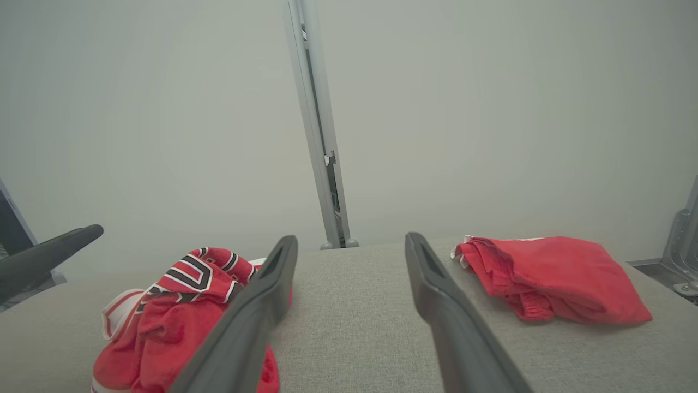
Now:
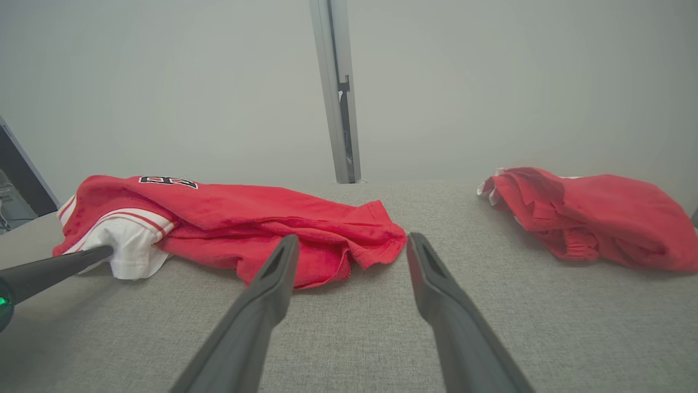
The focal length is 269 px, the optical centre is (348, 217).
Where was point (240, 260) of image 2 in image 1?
hidden
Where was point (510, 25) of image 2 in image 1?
[468, 103]
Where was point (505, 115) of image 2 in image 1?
[475, 176]
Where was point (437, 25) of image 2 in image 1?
[406, 106]
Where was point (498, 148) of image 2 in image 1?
[473, 204]
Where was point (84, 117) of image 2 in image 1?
[87, 191]
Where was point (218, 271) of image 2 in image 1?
hidden
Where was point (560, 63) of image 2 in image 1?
[516, 131]
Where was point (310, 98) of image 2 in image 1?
[300, 169]
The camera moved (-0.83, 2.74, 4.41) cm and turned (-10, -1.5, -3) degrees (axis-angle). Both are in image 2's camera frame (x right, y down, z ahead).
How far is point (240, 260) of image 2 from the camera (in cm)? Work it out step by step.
Match in image 1: hidden, so can't triangulate
Depth by eye ~ 21.4 cm
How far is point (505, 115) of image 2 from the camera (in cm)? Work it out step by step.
Match in image 1: (475, 176)
Lens distortion: small
Without the rotation = (475, 176) rotated by (10, 1.5, 3) degrees = (493, 133)
Parallax in y = 133 - 115 = 18 px
Pixels from centre = 133 - 217 = -84 px
Depth = (focal length * move down - pixels from centre * move ahead) / parallax = (269 * 2.74 - (-84) * 4.41) / 18 = (737.06 - (-370.44)) / 18 = 1107.5 / 18 = 61.5 cm
